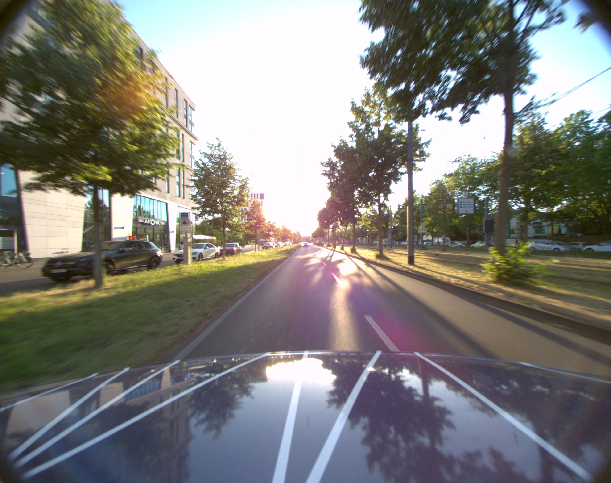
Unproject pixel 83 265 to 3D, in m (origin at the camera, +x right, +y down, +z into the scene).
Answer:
(-8.42, 0.81, 8.09)

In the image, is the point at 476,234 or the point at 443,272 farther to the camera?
the point at 476,234

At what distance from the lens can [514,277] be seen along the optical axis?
582 centimetres

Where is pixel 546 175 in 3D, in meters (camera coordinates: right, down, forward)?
(16.65, -4.74, 14.87)

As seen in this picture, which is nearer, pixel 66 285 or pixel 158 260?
pixel 66 285

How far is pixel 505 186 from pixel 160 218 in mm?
33601

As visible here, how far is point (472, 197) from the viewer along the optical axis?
35.1 metres

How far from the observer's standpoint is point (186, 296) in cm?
605

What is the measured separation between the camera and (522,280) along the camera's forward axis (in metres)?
5.69

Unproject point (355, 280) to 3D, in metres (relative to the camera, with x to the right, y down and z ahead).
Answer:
(2.01, 1.51, 8.81)

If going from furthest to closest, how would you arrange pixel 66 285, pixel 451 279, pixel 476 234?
1. pixel 476 234
2. pixel 66 285
3. pixel 451 279

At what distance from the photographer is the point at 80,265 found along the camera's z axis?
799 centimetres

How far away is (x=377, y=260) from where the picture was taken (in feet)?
49.6

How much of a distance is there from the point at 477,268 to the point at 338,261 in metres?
8.36

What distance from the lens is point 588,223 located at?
33580 millimetres

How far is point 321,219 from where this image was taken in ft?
151

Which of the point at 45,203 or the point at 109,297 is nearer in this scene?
the point at 109,297

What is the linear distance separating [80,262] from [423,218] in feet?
118

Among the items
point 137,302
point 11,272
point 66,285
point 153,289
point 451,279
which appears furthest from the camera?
point 11,272

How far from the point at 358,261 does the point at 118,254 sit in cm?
1395

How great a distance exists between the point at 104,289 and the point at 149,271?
17.1 feet

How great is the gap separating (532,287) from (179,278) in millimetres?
12500

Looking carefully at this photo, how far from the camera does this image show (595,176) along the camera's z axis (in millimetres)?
19826
